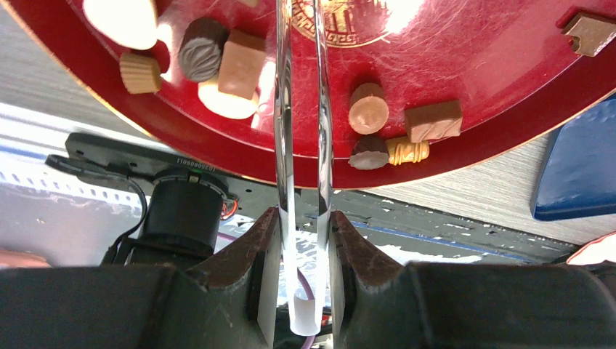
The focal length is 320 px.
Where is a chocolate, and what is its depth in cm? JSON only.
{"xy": [200, 54], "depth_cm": 16.4}
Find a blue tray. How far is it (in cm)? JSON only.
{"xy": [576, 183], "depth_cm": 28.7}
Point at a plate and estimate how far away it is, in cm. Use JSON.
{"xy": [473, 51], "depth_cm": 17.6}
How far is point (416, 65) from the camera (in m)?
0.185
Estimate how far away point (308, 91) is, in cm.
20.4
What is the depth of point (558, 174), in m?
0.276
